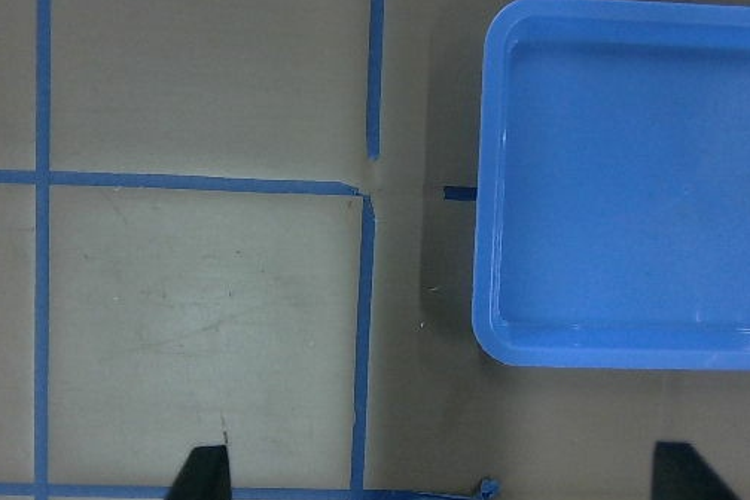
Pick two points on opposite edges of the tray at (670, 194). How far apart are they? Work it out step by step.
Actual size ≈ 26.5 cm
Edge pixels: (667, 368), (673, 4)
Size in pixels = √((673 - 667)² + (368 - 4)²) = 364 px
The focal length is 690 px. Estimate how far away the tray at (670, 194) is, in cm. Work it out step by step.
Distance = focal length · actual size / size in pixels = 690 · 26.5 / 364 = 50.2 cm
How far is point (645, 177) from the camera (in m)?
0.53
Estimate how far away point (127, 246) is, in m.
0.51
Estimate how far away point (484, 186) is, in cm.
49.1
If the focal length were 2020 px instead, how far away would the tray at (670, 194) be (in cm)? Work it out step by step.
Distance = focal length · actual size / size in pixels = 2020 · 26.5 / 364 = 147.1 cm
